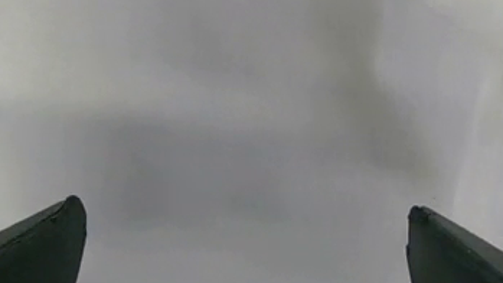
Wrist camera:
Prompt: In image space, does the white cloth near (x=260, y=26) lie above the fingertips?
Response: Yes.

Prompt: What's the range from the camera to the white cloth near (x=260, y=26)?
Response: 19.8 cm.

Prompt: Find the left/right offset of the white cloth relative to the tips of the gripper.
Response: Right: 0.3 cm.

